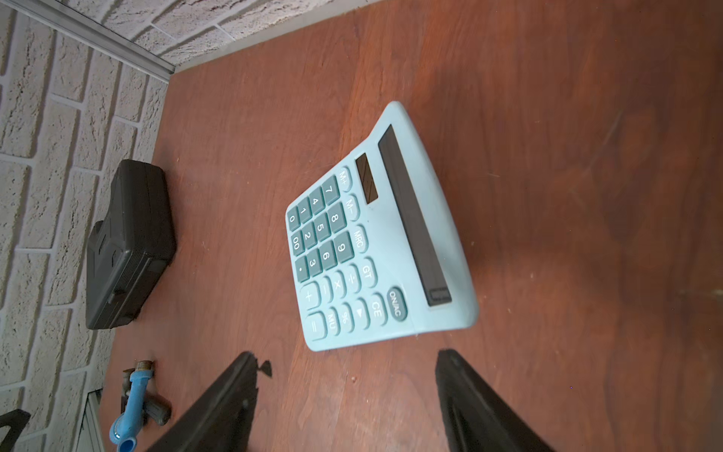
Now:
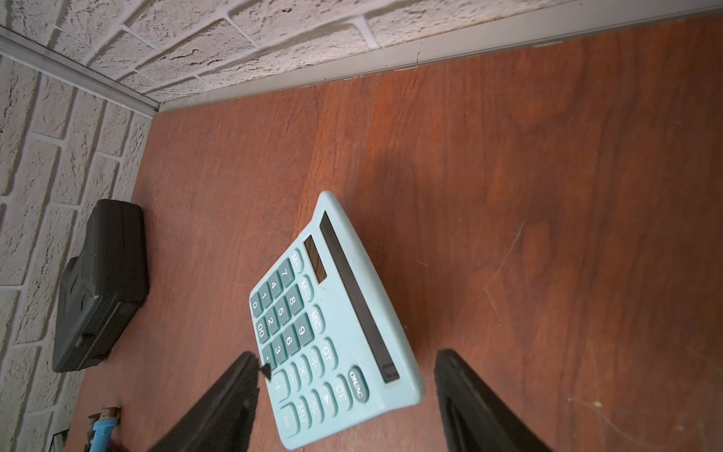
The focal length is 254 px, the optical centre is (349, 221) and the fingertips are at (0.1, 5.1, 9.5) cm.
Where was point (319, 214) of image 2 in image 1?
[380, 129]
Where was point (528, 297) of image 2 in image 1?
[628, 190]
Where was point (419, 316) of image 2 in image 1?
[488, 230]
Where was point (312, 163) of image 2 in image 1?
[354, 92]
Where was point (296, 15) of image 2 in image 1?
out of view
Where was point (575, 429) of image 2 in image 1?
[688, 321]
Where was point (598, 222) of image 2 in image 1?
[721, 94]
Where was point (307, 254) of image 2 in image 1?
[357, 172]
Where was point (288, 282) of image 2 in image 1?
[331, 200]
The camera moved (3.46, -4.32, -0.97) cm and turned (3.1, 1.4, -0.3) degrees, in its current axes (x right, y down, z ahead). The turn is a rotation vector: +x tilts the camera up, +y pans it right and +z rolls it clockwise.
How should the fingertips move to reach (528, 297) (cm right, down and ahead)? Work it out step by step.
In image 1: (628, 190)
Lens distortion: small, but non-square pixels can throw off triangulation
Depth ≈ 13.3 cm
Right of the camera ≈ 9.4 cm
Down from the camera ≈ 3.7 cm
From the fingertips = (right, down, depth) − fingertips = (9.4, 3.7, 13.3) − (0.1, 5.1, 9.5) = (9.3, -1.4, 3.8) cm
If I closed now, would that point be between the fingertips? no
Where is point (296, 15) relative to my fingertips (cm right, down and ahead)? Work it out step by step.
In image 1: out of view, so can't triangulate
Depth ≈ 23.1 cm
Right of the camera ≈ -4.7 cm
Down from the camera ≈ -17.5 cm
From the fingertips = (right, down, depth) − fingertips = (-4.7, -17.5, 23.1) − (0.1, 5.1, 9.5) = (-4.8, -22.6, 13.6) cm
If I closed now, would that point be between the fingertips? no
